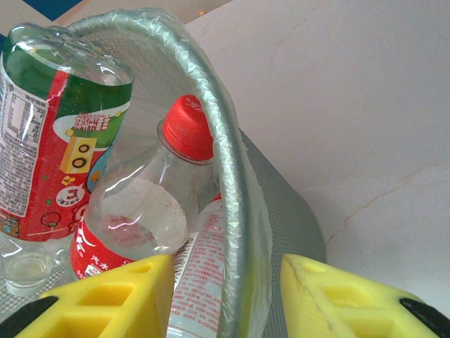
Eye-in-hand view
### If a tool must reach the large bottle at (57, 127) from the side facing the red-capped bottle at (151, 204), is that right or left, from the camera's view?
Right.

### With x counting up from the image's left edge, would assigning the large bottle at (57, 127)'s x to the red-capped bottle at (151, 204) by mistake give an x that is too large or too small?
Too small.

